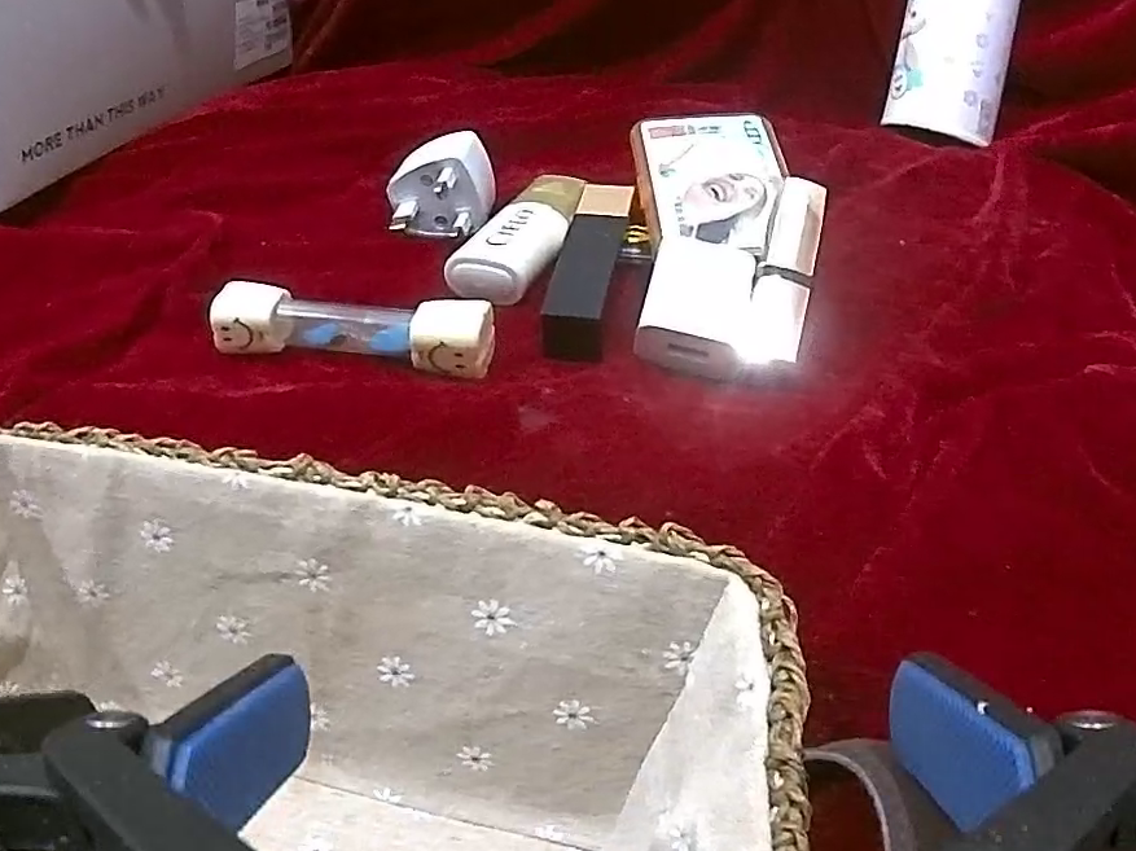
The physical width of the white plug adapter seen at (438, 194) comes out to 4 cm.
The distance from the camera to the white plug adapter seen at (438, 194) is 37 cm.
